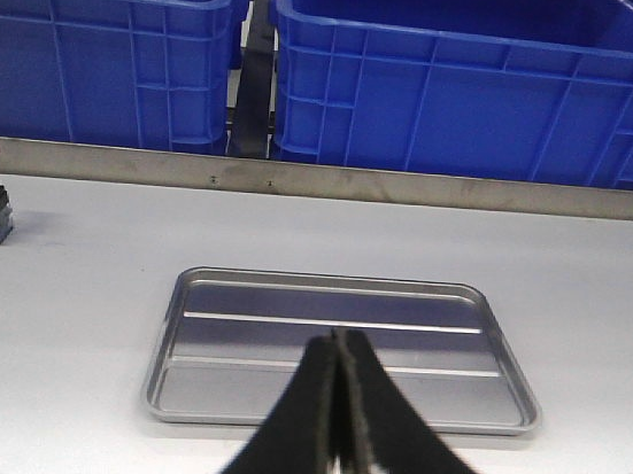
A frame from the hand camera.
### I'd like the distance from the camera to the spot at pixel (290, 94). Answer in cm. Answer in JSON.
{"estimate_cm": 53.9}

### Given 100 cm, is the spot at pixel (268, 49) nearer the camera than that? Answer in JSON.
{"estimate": true}

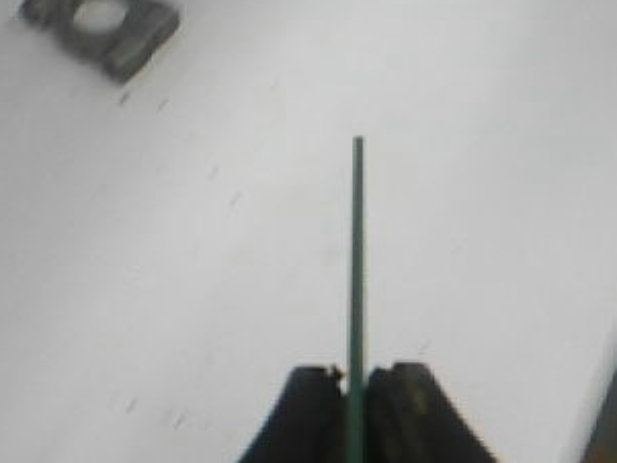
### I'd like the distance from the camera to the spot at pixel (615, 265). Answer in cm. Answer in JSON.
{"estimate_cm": 38.4}

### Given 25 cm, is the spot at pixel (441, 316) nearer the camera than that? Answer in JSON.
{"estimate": false}

